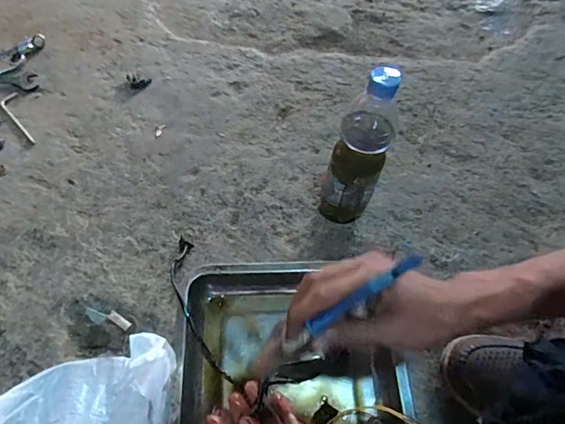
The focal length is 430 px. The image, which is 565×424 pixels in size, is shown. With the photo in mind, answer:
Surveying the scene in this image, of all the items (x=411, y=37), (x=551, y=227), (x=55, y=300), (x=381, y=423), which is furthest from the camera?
(x=411, y=37)

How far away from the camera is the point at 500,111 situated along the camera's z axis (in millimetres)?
770

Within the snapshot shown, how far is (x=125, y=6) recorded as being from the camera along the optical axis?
2.837 feet

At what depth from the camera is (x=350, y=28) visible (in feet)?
2.871

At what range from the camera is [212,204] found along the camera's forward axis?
0.646m

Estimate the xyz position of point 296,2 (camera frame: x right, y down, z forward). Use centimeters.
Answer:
(2.9, -44.4, 92.3)

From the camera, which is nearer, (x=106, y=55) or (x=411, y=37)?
(x=106, y=55)

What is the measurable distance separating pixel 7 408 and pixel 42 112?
1.526 feet

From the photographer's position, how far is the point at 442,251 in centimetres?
63.1

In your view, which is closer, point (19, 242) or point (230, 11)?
point (19, 242)

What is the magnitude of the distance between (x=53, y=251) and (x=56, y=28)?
47.4 centimetres

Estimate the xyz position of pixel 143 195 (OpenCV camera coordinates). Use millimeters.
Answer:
(-211, -25, 645)

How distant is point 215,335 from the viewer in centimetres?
54.9

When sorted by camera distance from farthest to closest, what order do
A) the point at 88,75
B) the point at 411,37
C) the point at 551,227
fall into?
the point at 411,37 > the point at 88,75 > the point at 551,227

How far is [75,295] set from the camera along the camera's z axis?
21.83 inches

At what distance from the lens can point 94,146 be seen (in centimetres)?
67.9

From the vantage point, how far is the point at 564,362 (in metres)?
0.476

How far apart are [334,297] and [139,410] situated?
9.48 inches

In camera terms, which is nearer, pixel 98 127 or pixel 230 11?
pixel 98 127

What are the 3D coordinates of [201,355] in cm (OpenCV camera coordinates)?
(-9.8, 17.2, 51.4)

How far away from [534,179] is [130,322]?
63.7cm

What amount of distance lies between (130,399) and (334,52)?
68.9 centimetres

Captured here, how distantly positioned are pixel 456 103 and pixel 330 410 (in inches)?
22.04
